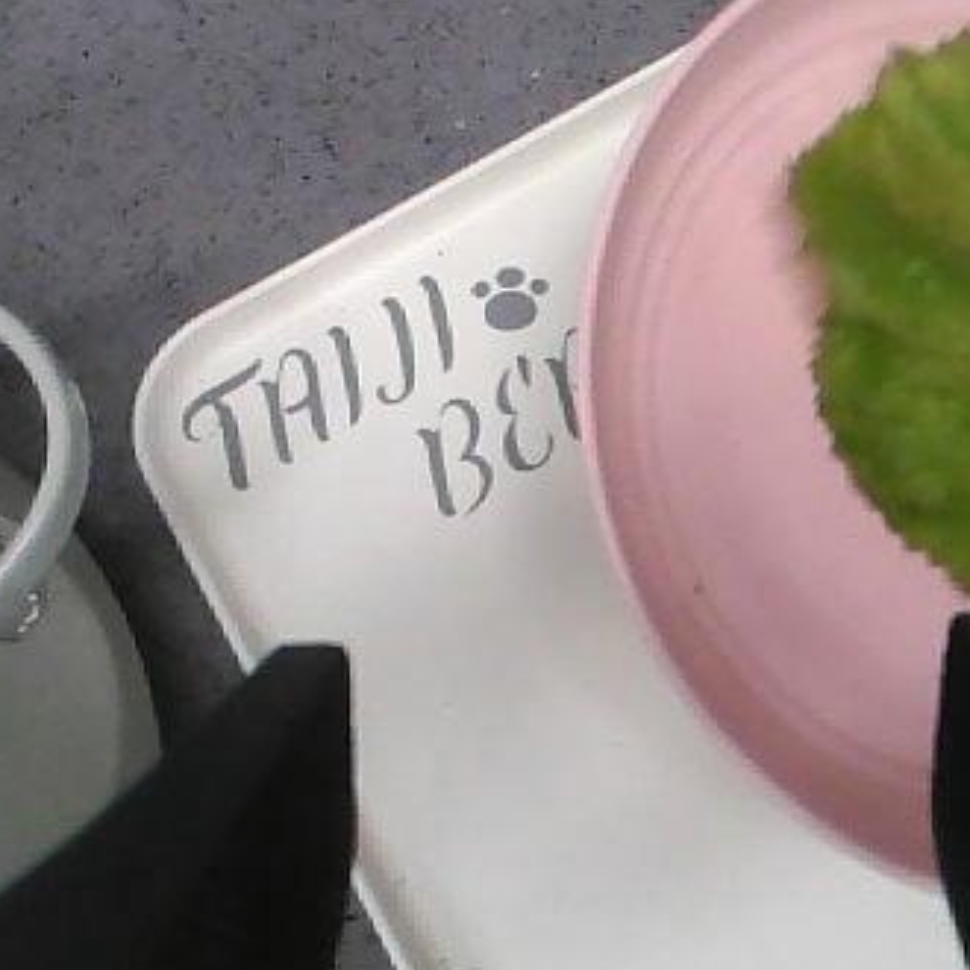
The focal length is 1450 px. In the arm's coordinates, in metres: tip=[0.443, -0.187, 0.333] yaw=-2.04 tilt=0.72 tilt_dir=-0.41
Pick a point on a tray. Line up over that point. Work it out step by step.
Tray: at (627, 936)
Spot straight below the gripper: (658, 820)
Offset right in the picture ≈ -0.008 m
Offset up in the picture ≈ -0.026 m
Picture right, in the arm's axes = (cos(yaw), sin(yaw)) = (cos(-2.04), sin(-2.04)) = (-0.452, -0.892)
Picture up, in the arm's axes = (-sin(yaw), cos(yaw)) = (0.892, -0.452)
Move = offset right × picture right + offset up × picture up = -0.008 × (-0.452, -0.892) + (-0.026) × (0.892, -0.452) = (-0.020, 0.019) m
New position = tip + move = (0.443, -0.187) + (-0.020, 0.019) = (0.423, -0.168) m
Length of the move = √((-0.020)² + 0.019²) = 0.028 m
Already lined up (within 0.02 m)? 0.028 ≥ 0.02, so no
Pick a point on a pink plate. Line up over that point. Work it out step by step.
Pink plate: at (792, 609)
Spot straight below the gripper: (658, 820)
Offset right in the picture ≈ 0.028 m
Offset up in the picture ≈ 0.039 m
Picture right, in the arm's axes = (cos(yaw), sin(yaw)) = (cos(-2.04), sin(-2.04)) = (-0.452, -0.892)
Picture up, in the arm's axes = (-sin(yaw), cos(yaw)) = (0.892, -0.452)
Move = offset right × picture right + offset up × picture up = 0.028 × (-0.452, -0.892) + 0.039 × (0.892, -0.452) = (0.022, -0.043) m
New position = tip + move = (0.443, -0.187) + (0.022, -0.043) = (0.465, -0.230) m
Length of the move = √(0.022² + (-0.043)²) = 0.048 m
Already lined up (within 0.02 m)? 0.048 ≥ 0.02, so no
